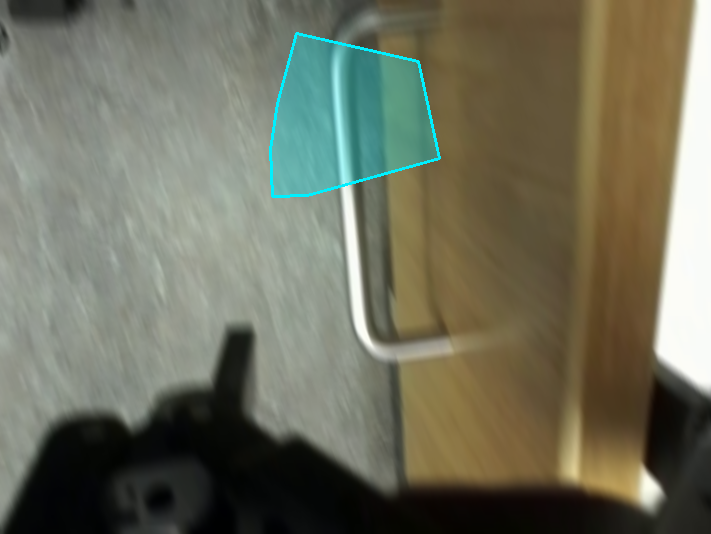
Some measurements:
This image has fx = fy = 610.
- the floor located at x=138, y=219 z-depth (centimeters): 86
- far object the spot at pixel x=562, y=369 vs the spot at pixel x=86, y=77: spot at pixel x=86, y=77
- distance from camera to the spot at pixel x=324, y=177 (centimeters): 88
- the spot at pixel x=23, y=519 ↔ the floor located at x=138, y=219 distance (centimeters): 82
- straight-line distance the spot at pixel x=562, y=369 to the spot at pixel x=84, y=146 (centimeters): 82
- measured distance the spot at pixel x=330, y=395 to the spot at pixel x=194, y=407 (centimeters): 93
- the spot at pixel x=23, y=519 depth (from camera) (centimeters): 8
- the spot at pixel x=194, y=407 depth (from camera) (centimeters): 11
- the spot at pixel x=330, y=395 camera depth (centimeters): 103
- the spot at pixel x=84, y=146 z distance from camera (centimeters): 81
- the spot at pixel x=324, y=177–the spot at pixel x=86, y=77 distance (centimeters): 35
